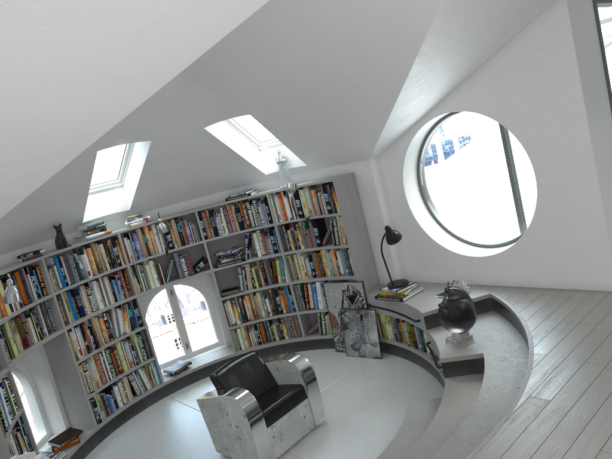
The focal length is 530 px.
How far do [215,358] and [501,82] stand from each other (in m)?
4.59

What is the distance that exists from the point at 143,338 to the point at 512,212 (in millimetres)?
20707

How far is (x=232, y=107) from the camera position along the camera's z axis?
5.18m

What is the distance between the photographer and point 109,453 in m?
5.28

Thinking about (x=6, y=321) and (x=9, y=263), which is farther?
(x=9, y=263)

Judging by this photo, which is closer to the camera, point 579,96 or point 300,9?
point 300,9

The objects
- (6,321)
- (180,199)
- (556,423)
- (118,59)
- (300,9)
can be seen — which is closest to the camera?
(118,59)

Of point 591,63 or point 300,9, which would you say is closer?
point 300,9

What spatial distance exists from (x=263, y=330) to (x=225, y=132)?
8.41ft

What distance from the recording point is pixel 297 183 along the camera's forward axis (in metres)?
6.47

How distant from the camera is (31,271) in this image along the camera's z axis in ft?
17.2

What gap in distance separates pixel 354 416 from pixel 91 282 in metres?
3.20

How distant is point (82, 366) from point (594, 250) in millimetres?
5072

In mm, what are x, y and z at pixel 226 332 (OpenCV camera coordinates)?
(-1053, 1570, 6991)

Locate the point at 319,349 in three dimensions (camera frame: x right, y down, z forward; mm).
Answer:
(167, 1691, 6573)

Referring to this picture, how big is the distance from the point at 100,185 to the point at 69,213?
566mm

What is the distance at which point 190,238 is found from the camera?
6471mm

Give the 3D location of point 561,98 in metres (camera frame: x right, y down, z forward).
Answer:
(2.09, -0.94, 4.33)

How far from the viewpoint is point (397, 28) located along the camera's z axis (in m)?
3.46

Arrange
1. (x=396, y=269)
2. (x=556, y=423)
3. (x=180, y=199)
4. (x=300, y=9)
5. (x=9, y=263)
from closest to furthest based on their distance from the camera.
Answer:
(x=556, y=423) < (x=300, y=9) < (x=9, y=263) < (x=396, y=269) < (x=180, y=199)

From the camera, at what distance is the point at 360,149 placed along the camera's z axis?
5.62 meters

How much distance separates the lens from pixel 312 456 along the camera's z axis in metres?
4.38

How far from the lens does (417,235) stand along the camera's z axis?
5.82 metres
